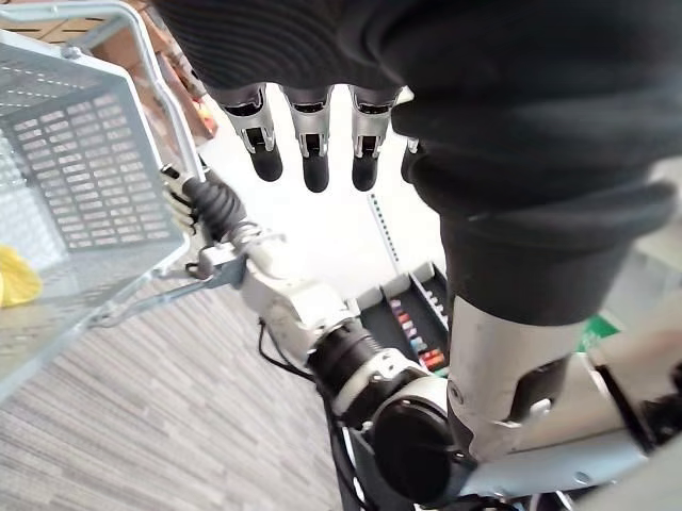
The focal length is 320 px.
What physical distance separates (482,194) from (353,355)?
24.6 cm

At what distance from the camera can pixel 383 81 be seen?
0.291 feet

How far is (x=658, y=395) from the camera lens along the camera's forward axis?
0.671 ft

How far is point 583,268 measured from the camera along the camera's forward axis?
0.070 m

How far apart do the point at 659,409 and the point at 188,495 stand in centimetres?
110.0

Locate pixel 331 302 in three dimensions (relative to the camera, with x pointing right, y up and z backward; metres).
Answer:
(-0.019, -0.039, -0.334)

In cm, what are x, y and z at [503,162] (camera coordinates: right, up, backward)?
(2.7, 1.8, -5.8)

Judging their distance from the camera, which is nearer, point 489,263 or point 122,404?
point 489,263

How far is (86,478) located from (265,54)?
98.8cm

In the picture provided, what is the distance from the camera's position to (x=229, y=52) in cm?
7.9

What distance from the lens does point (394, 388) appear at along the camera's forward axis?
0.273 meters

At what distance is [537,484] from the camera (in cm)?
24.7

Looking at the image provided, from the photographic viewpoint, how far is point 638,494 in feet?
0.762

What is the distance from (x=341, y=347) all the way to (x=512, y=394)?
193mm

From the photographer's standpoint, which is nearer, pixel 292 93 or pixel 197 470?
pixel 292 93

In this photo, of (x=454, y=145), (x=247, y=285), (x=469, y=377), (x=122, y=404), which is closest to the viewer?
(x=454, y=145)

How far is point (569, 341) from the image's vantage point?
9.0cm

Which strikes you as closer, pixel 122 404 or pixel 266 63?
pixel 266 63

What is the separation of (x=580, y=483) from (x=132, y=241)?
0.593 meters

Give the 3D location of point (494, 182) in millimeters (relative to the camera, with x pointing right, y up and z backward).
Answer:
(28, 16, -62)

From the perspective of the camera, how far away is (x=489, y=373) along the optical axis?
0.112m

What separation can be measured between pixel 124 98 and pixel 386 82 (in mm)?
497

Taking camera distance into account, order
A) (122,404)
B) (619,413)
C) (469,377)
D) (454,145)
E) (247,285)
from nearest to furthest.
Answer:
1. (454,145)
2. (469,377)
3. (619,413)
4. (247,285)
5. (122,404)
